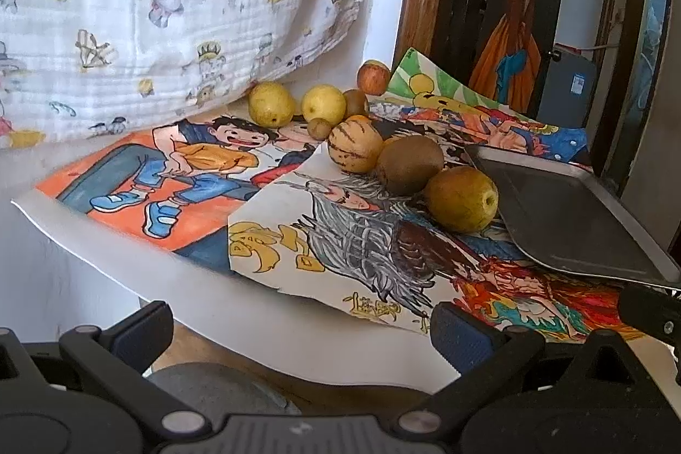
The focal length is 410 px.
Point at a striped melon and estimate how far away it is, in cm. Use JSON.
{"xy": [354, 146], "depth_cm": 36.0}
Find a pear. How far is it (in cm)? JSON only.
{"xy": [460, 198], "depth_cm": 28.7}
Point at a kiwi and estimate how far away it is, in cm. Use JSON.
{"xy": [410, 164], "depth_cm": 33.5}
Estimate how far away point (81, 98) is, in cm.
26.5
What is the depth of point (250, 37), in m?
0.413
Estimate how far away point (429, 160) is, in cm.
33.6
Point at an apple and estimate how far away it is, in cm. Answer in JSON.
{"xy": [373, 77], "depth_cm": 72.1}
